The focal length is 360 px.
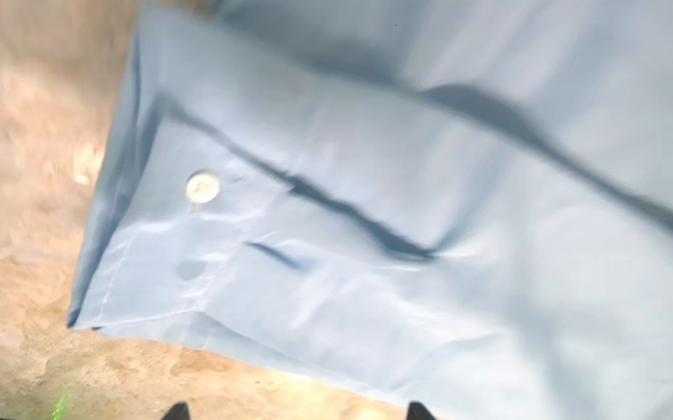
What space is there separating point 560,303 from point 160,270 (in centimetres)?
20.6

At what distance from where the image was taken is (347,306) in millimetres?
175

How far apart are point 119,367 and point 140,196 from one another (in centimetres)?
10.4

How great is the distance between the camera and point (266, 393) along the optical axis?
21.3 cm

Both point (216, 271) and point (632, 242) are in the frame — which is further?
point (632, 242)

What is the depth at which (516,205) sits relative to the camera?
17.1 centimetres

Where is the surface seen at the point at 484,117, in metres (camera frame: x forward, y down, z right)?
(0.154, -0.036, 0.059)

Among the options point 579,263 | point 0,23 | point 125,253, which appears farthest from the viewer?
point 579,263

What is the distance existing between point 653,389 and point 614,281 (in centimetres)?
12.3

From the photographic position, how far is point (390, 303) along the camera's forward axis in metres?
0.18

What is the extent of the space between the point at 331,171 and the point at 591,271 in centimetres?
15.3

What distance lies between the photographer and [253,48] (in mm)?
120

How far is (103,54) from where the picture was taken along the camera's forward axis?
114 mm

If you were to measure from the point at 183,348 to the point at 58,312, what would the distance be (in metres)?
0.06

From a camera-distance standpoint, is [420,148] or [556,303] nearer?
[420,148]

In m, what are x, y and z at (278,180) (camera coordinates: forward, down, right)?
(0.138, -0.011, -0.023)

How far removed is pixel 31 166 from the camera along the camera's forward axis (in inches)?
4.87

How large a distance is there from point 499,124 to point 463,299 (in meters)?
0.08

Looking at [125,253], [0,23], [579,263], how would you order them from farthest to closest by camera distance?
1. [579,263]
2. [125,253]
3. [0,23]

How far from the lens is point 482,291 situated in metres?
0.19

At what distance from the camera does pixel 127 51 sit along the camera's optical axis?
114mm

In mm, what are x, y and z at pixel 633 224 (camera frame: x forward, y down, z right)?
(193, 7, 145)

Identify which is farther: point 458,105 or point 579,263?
point 579,263
